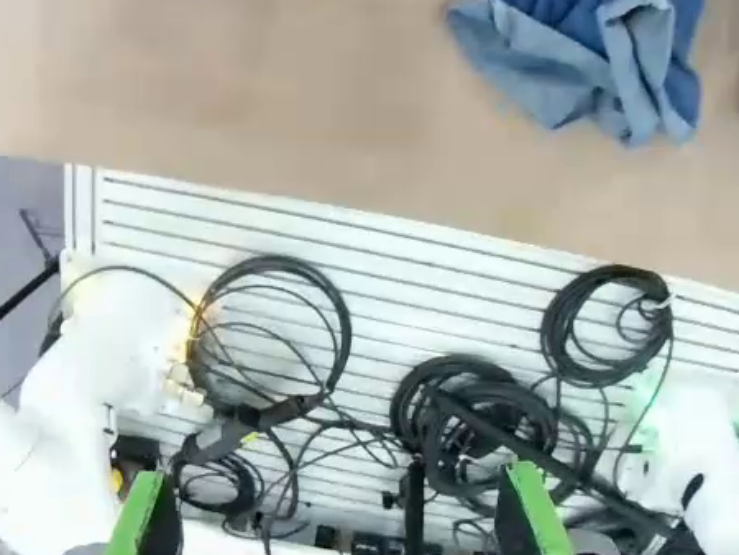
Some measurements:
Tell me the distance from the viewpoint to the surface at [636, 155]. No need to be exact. 51 cm
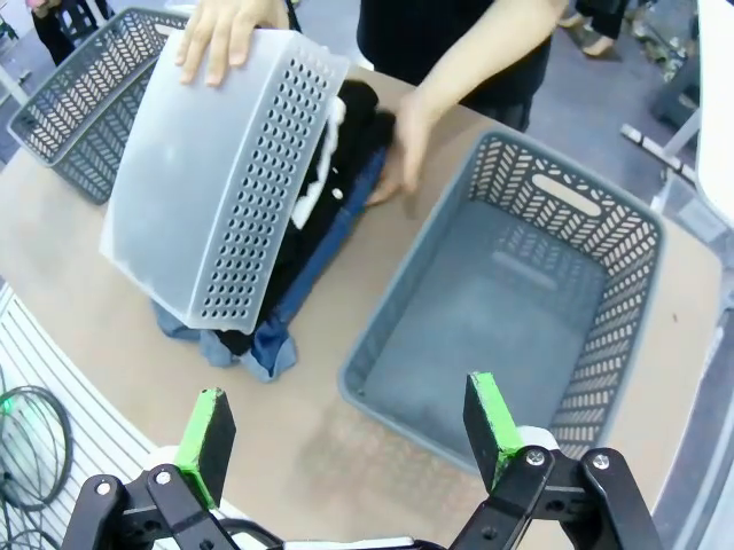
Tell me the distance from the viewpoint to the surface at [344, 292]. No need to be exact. 47 cm
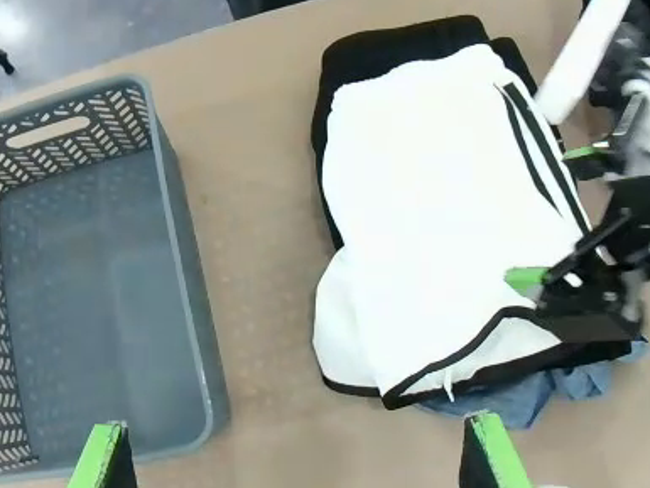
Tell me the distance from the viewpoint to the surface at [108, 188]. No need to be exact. 57 cm
